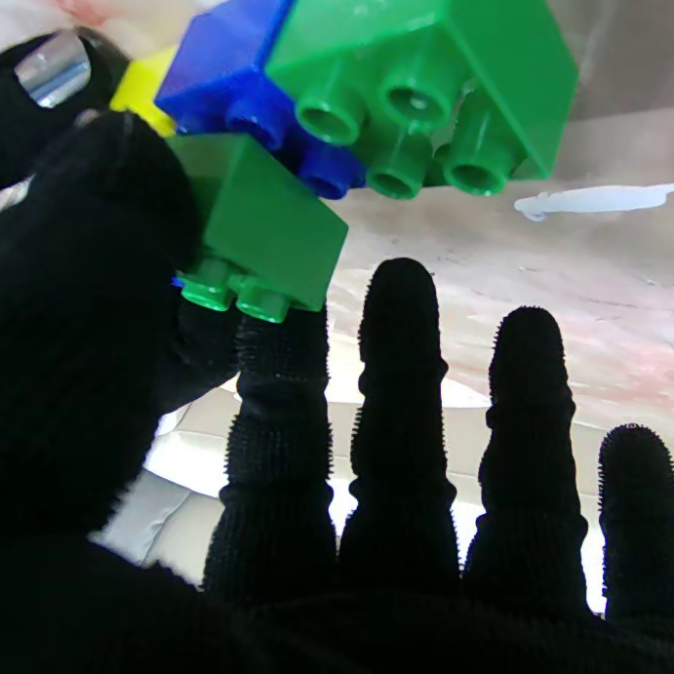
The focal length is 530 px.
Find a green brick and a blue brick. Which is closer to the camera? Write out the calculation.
Green brick: at (421, 65), depth ≈ 6.5 cm
Blue brick: at (221, 97), depth ≈ 8.9 cm
Compare the depths: 6.5 < 8.9
Closer: green brick
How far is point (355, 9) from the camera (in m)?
0.068
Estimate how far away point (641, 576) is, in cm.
11.7
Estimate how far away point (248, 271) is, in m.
0.095
